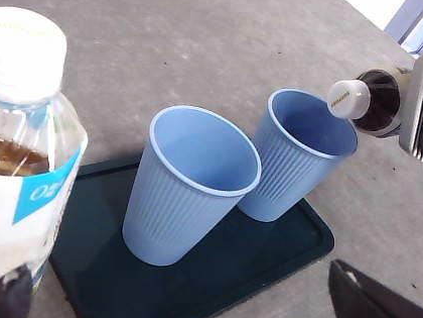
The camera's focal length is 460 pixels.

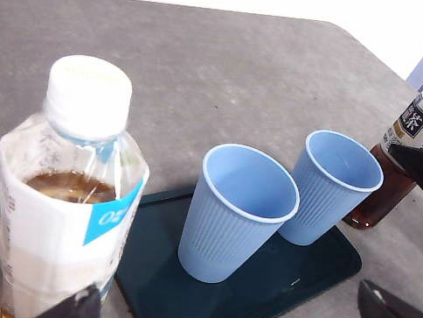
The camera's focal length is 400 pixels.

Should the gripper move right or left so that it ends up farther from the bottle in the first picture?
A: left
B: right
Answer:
B: right
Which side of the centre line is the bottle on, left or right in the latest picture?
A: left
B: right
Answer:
A: left
